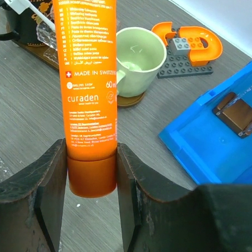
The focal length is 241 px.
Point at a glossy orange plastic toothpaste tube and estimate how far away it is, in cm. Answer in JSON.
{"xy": [89, 69], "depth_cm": 11.9}
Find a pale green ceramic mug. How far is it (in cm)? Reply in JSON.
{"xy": [139, 55], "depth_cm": 41.8}
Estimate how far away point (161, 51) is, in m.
0.377
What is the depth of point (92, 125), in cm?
12.4
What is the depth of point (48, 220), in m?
0.089
